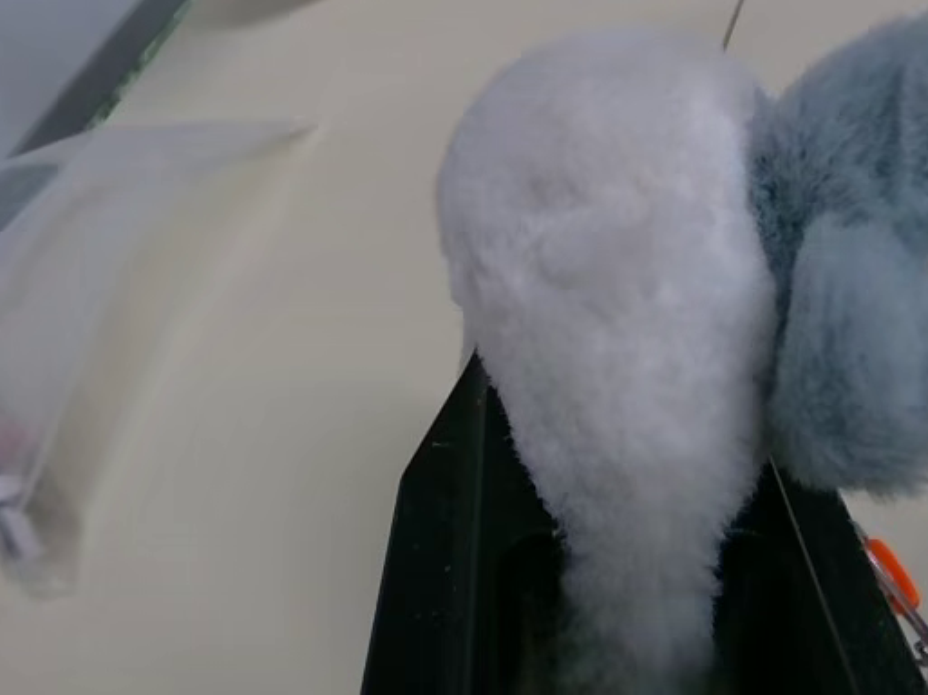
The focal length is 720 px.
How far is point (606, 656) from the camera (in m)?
0.062
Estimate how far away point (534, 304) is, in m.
0.064
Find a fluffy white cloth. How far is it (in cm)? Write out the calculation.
Location: (612, 279)
Edges: (488, 374), (768, 353)
Apparent span = √((768 - 488)² + (374 - 353)²) = 281 px
True span ≈ 2.5 cm
Distance from the camera = focal length × true span / apparent span = 720 × 2.5 / 281 = 6.4 cm
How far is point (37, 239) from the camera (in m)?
0.320
